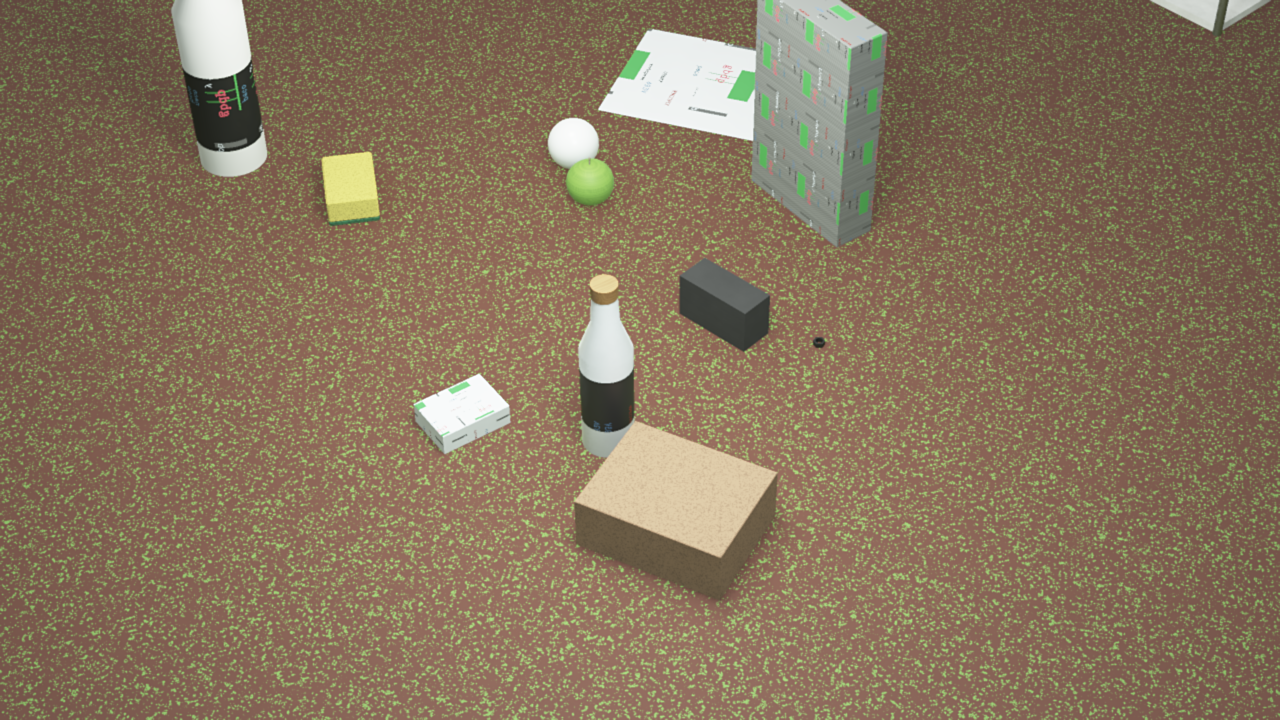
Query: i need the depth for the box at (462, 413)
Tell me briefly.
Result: Somewhere near 2.28 metres.
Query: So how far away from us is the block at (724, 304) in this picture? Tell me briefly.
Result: I'd say 2.37 metres.
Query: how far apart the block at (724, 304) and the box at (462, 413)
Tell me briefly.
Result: ~0.34 metres
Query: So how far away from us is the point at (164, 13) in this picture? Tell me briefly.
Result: Its depth is about 2.95 metres.
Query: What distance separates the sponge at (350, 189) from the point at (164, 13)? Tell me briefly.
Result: Just about 0.58 metres.
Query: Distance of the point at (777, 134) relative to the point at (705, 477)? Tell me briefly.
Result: Straight line: 0.58 metres.
